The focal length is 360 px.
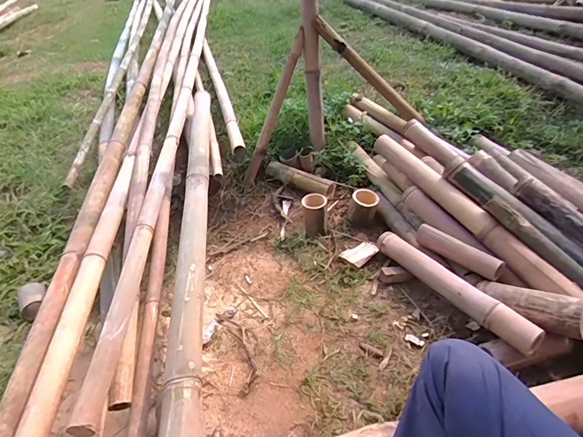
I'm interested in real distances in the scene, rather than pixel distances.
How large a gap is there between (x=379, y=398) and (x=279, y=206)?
69.2 centimetres

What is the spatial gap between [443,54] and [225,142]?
1155 mm

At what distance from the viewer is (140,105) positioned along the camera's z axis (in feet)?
5.263

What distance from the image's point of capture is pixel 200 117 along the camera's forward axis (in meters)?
1.443

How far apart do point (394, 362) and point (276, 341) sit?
278 mm

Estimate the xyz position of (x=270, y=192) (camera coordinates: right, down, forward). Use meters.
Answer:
(-0.078, -0.099, 1.354)

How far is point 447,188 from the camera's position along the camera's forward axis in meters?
1.012

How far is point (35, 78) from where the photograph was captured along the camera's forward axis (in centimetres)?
206.1

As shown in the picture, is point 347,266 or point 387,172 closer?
point 347,266

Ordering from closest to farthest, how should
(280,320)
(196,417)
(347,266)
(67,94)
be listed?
(196,417)
(280,320)
(347,266)
(67,94)

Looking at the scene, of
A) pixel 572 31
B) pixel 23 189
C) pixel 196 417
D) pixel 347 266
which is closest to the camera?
pixel 196 417

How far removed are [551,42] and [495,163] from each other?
1.030 m

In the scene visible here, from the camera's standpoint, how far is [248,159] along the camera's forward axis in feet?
4.474

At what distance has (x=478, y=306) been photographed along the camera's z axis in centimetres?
81.5

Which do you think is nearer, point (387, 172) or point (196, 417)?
point (196, 417)

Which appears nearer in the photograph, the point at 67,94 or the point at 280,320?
the point at 280,320

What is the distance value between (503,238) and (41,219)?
1468mm

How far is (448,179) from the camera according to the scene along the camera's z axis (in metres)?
1.010

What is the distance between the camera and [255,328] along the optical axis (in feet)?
3.045

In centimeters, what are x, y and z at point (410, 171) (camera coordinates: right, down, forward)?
(36.0, -14.3, 110.8)

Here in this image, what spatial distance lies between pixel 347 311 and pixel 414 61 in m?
1.424

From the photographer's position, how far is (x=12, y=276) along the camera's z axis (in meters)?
1.116

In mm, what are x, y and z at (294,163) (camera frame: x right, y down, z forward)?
(12, -213, 1390)
